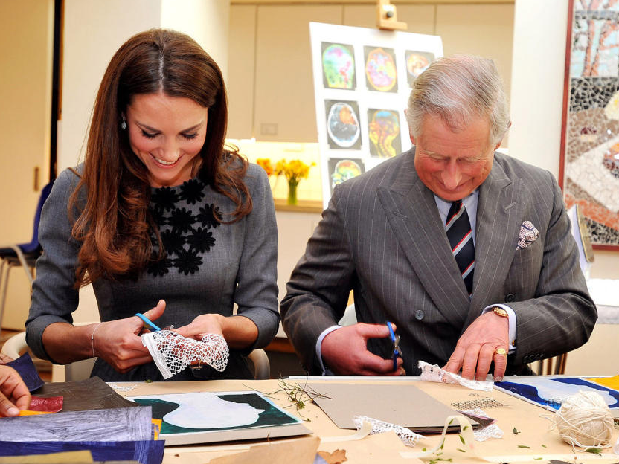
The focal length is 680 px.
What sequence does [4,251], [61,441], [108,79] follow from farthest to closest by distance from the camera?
[4,251] > [108,79] > [61,441]

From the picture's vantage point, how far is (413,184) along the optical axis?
170 cm

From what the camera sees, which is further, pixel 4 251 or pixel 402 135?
pixel 4 251

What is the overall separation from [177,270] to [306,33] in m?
4.87

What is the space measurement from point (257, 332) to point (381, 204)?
0.45 meters

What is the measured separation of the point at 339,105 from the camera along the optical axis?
3.34 m

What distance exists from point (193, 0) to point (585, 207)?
256 centimetres

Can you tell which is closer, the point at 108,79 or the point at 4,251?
the point at 108,79

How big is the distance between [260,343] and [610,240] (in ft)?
8.92

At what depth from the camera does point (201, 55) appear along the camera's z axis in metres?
1.58

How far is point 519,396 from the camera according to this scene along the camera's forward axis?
128cm

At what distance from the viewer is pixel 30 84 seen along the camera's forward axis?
5768 millimetres

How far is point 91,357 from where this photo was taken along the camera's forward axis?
4.93ft

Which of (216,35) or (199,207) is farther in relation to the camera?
(216,35)

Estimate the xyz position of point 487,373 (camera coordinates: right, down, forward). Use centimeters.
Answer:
(38, 30, 146)

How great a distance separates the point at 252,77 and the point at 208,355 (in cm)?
525

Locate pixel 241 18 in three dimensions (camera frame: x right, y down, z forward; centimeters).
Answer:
(-61, -193, 617)

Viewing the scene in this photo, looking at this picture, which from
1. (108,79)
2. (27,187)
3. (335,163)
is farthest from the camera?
(27,187)

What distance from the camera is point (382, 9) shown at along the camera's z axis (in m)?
3.33

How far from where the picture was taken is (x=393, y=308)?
5.41 ft

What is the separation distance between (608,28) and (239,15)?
349 cm

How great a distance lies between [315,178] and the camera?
6076 mm

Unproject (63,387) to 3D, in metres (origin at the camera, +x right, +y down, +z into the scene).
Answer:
(-0.42, 0.26, 1.16)
